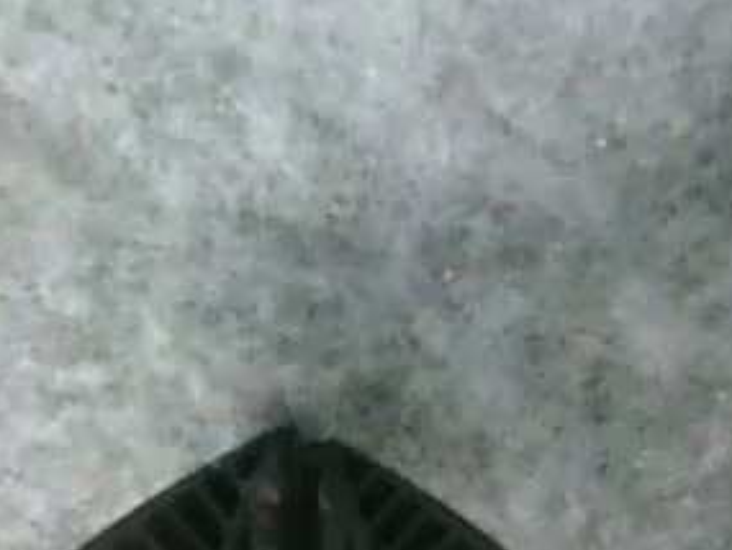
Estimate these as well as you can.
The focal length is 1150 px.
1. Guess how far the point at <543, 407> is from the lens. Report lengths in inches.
4.6 in.
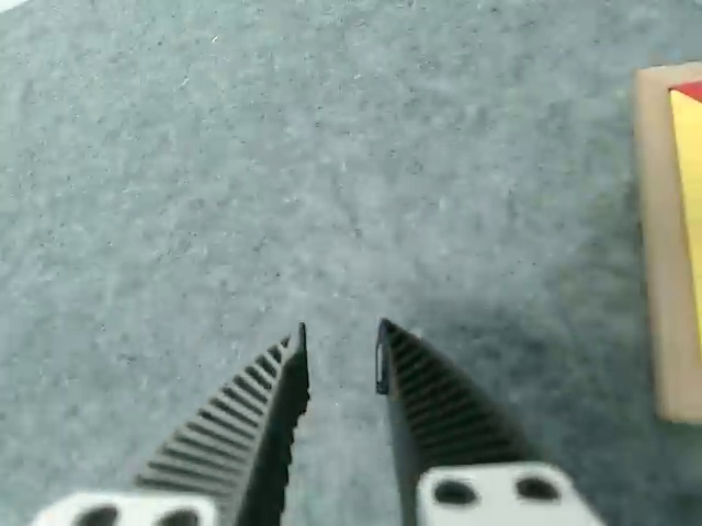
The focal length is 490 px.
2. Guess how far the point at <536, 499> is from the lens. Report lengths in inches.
2.9 in.
